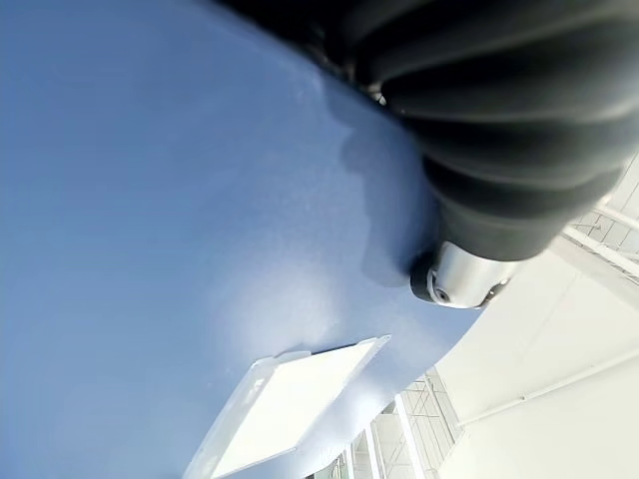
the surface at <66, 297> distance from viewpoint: 2.6 in.
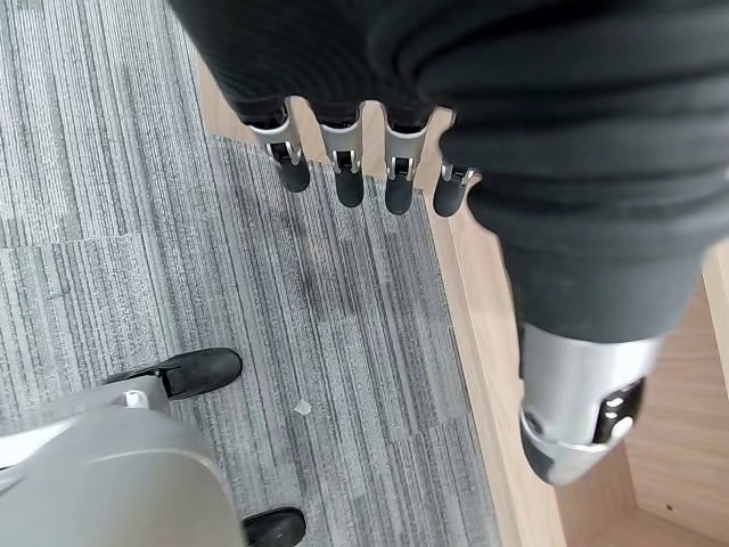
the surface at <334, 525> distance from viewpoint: 23.4 in.
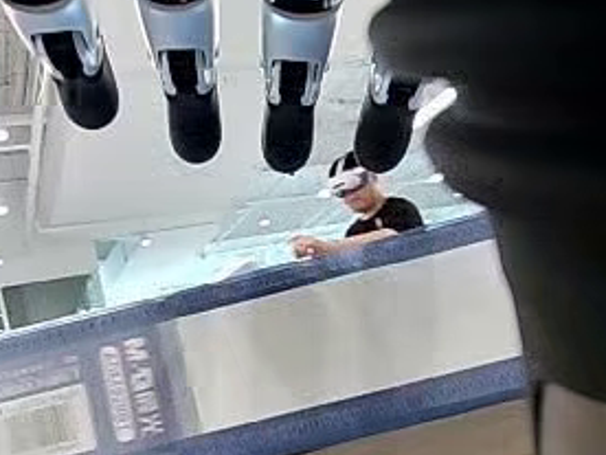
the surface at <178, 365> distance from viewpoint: 5.3 in.
